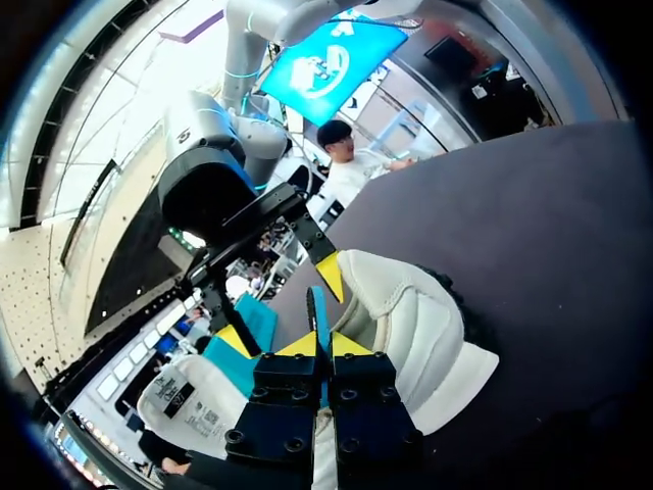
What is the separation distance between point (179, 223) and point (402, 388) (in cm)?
18.3

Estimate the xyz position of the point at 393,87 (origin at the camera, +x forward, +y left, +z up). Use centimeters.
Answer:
(229.0, -96.2, 228.4)

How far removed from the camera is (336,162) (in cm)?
134.6

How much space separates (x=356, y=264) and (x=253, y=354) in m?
0.124

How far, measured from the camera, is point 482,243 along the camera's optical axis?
0.179m

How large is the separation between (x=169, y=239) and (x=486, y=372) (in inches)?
271.61

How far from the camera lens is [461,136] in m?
1.402

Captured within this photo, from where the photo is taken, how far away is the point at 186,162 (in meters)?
0.118

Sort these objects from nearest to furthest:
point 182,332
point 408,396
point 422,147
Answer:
point 408,396, point 422,147, point 182,332

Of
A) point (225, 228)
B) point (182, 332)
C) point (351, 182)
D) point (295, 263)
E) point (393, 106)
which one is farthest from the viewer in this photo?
point (182, 332)

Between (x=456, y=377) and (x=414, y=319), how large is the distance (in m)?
0.054

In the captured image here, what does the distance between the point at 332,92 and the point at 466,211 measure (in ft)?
4.912

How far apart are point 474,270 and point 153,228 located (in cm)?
682.4

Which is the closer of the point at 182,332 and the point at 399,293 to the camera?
the point at 399,293

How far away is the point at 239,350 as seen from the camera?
0.158 metres

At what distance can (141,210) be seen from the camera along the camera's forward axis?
4.240 meters

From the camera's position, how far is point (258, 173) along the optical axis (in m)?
0.322

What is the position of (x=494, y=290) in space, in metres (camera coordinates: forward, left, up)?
(0.137, -0.141, -0.034)

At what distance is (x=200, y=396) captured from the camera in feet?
0.373

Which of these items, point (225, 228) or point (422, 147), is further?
point (422, 147)

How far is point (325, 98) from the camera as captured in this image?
4.238 feet

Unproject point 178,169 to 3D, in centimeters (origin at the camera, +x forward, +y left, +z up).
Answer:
(11.6, 10.1, 5.5)
